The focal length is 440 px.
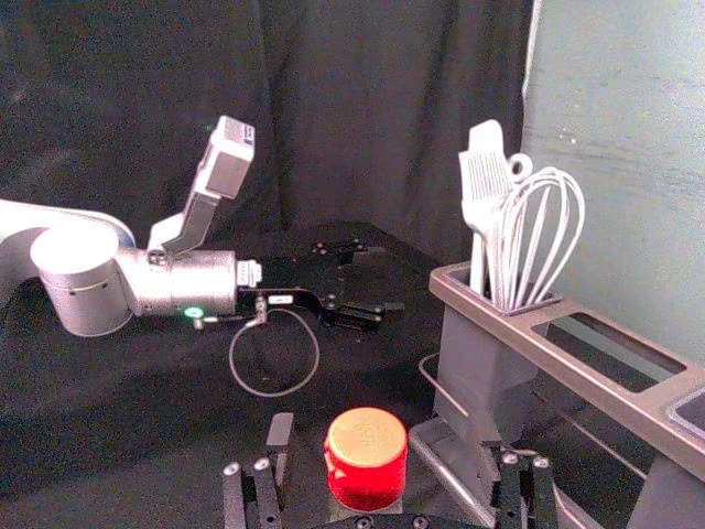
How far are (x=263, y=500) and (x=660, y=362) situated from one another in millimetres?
214

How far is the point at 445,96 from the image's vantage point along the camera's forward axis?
83.9 cm

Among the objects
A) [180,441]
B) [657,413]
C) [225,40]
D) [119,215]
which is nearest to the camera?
[657,413]

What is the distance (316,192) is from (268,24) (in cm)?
29.8

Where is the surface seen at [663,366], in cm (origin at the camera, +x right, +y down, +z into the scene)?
(16.2, 5.2, 22.3)

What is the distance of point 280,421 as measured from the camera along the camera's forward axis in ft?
0.48

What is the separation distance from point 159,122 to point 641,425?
72.6 centimetres

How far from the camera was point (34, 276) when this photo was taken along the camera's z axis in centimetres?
36.2

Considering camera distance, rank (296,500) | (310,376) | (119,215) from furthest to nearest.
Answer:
(119,215) → (310,376) → (296,500)

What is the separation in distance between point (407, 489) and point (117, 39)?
69.5 cm

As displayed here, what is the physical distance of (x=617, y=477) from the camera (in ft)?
1.12

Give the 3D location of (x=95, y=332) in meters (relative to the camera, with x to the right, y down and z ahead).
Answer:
(-0.216, 0.056, 0.363)

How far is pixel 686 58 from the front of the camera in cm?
62.0

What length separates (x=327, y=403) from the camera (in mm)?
408

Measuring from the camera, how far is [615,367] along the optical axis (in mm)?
475

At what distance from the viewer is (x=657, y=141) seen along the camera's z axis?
67.4 cm

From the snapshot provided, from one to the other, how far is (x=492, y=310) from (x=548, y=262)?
49 mm

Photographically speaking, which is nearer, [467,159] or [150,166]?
[467,159]

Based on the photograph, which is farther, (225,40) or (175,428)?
(225,40)

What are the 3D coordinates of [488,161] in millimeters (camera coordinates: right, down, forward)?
(86, -65, 271)

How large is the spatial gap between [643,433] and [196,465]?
0.31 m

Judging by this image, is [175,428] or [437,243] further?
[437,243]

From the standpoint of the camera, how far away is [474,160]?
270mm
